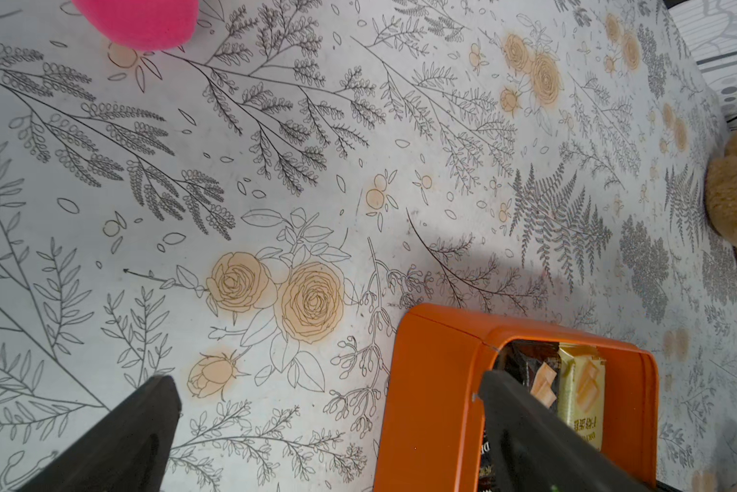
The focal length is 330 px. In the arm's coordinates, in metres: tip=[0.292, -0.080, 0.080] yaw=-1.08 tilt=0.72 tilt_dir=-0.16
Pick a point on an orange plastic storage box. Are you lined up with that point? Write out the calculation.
Orange plastic storage box: pixel (447, 344)
Going straight down, the gripper lands at: (252, 324)
Gap right in the picture ≈ 0.093 m
Gap up in the picture ≈ -0.013 m
Picture right, in the arm's axes = (cos(yaw), sin(yaw)) = (cos(-1.08), sin(-1.08)) = (0.471, -0.882)
Picture up, in the arm's axes = (-sin(yaw), cos(yaw)) = (0.882, 0.471)
Move = gap right · picture right + gap up · picture up = 0.093 · (0.471, -0.882) + (-0.013) · (0.882, 0.471) = (0.032, -0.088) m
New position = tip + move = (0.292, -0.080) + (0.032, -0.088) = (0.324, -0.168) m
Distance to move = √(0.032² + (-0.088)²) = 0.094 m
Lined up (within 0.02 m)? 0.094 ≥ 0.02, so no
